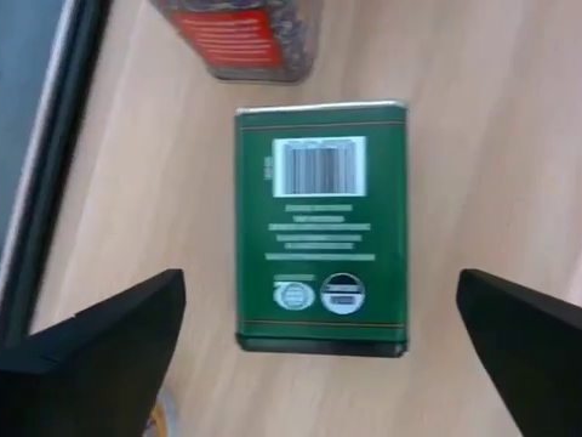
Question: camera to the green tin at x=323, y=225 distance pls
Answer: 0.125 metres

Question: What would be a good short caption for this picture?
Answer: Gripper reaching for a green container

Question: Give the range difference of the point at x=366, y=80 relative to the point at x=292, y=188.
Answer: 0.033 metres

Question: depth of the spot at x=243, y=35
Answer: 0.117 metres

Question: am i right that the point at x=473, y=289 is further from camera than the point at x=224, y=220
Reply YES or NO.
Answer: NO

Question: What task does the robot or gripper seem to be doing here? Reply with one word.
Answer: Grasping

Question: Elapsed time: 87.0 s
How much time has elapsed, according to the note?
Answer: The elapsed time is 87.0 seconds.

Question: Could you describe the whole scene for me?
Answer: A green container with a barcode and some pale printed text lies on a light wood surface, between two dark gripper fingers. Above it is part of a clear container with a red label, and a dark object with a straight edge runs along the left side. A bit of something round and colourful peeks out near the bottom left.

